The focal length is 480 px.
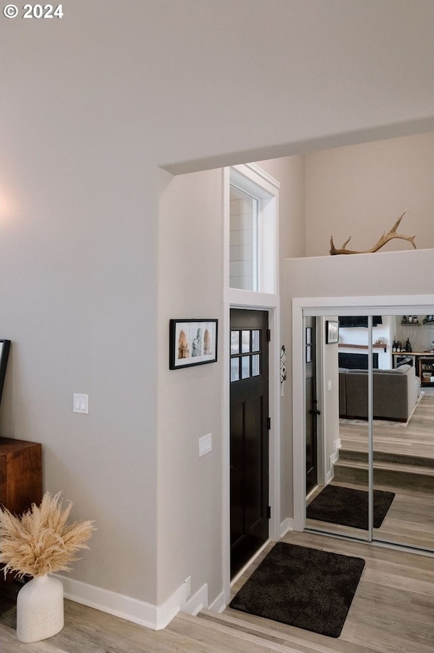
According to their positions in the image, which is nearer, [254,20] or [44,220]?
[254,20]

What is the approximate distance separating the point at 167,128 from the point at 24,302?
1.27 meters

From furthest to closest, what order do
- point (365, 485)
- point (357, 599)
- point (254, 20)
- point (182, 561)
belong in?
1. point (365, 485)
2. point (357, 599)
3. point (182, 561)
4. point (254, 20)

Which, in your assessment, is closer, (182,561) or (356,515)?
(182,561)

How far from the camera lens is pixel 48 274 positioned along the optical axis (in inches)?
105

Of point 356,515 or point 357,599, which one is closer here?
point 357,599

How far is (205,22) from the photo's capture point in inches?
87.9

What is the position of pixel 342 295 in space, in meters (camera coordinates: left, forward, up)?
(-1.06, 4.01, 0.26)

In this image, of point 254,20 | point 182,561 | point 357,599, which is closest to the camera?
point 254,20

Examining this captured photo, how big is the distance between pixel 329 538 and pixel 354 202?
3076 millimetres

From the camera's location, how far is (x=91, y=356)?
8.29ft

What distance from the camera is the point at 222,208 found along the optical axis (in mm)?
3020

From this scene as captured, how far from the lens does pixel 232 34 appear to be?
218cm

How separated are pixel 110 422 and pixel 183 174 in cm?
136

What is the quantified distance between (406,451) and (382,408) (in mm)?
393

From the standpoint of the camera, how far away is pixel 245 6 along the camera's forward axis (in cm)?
216

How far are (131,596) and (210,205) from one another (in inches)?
85.8

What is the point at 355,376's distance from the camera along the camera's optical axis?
4020mm

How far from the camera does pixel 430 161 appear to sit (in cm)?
431

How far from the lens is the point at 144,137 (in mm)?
2389

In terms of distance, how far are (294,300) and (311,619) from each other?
7.80 feet

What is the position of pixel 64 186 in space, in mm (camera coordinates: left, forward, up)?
(839, 2615, 770)

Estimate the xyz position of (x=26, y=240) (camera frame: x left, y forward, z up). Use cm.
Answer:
(109, 274, 49)
